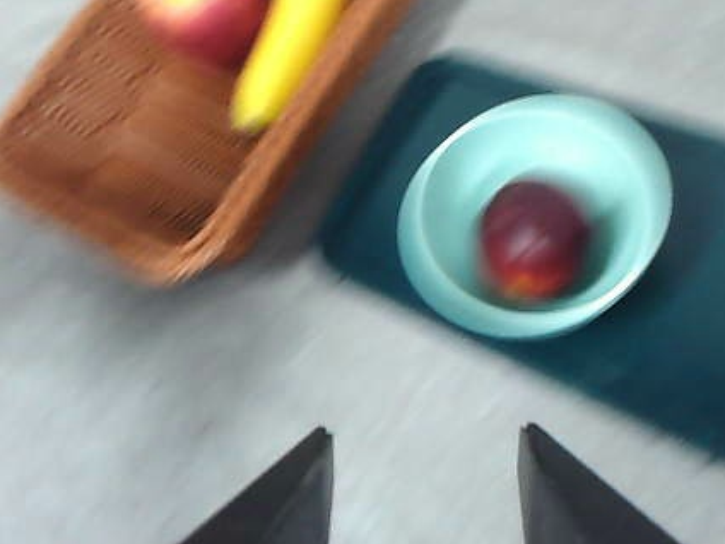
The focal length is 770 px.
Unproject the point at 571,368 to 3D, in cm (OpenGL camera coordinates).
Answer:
(10.4, -4.8, -37.6)

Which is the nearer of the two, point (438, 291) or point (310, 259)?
point (438, 291)

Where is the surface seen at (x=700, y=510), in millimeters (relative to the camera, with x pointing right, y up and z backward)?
(150, -106, -335)

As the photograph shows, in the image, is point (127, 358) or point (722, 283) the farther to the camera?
point (127, 358)

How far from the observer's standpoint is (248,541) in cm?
8.8

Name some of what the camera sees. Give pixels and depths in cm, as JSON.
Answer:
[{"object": "bowl", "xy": [614, 151], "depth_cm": 37.3}, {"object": "plum", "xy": [530, 238], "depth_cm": 35.3}]

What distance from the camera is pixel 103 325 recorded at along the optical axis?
1.592 feet

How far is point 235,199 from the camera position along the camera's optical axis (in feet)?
1.34

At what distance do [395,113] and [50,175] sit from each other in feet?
0.72

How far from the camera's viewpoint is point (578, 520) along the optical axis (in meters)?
0.09

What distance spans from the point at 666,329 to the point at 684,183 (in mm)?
81

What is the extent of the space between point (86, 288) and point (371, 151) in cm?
20.0

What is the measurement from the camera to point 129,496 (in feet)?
1.42

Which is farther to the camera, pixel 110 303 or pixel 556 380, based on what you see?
pixel 110 303

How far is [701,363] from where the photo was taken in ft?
1.17

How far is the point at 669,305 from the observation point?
0.37 m

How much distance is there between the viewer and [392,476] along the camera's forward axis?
38.9 cm

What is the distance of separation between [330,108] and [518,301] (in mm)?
174
